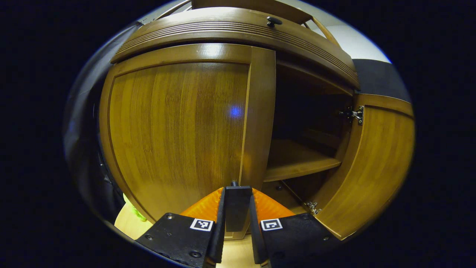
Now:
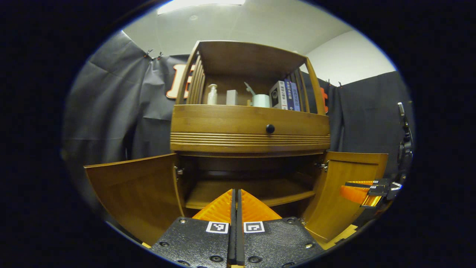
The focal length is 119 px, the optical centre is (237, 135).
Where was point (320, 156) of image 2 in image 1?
[348, 100]
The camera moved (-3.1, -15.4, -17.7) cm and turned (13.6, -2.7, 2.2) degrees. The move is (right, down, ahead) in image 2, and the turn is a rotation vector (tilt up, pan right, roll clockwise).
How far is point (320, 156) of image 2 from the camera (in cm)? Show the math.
Match in image 1: (348, 100)
Lens distortion: too large to triangulate
Depth ≈ 37.6 cm
